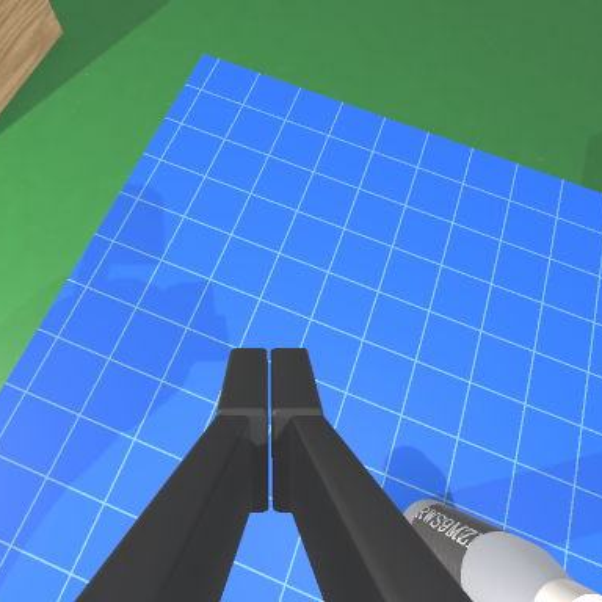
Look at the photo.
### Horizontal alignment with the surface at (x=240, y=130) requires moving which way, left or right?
Left.

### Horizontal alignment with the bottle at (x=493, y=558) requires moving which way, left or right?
Right.

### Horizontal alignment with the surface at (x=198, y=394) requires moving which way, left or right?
Left.

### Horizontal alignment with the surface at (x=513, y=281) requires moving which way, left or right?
Right.

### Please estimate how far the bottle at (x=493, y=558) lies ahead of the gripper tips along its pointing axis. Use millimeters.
31 millimeters.

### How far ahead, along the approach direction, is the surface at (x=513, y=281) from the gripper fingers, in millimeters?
203 millimeters.

